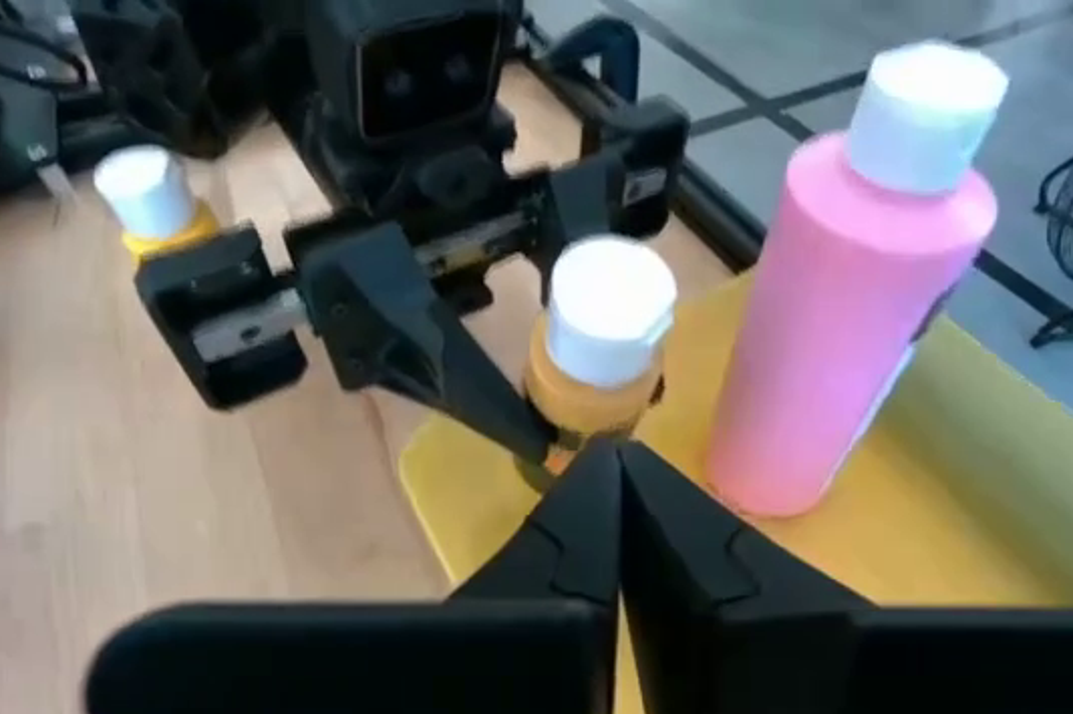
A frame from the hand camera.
<question>Is the tall pink bottle more than 9 cm wide, edge to edge?</question>
<answer>No.</answer>
<question>I'd like the distance from the camera to the translucent yellow tray. Answer in centimetres. No need to be exact. Just the number.</question>
<answer>21</answer>
<question>Please compute the straight-line distance between the translucent yellow tray near (1045,501) and the tall pink bottle near (854,302). Answer in centimetres. No need to be exact. Just the number.</question>
<answer>13</answer>
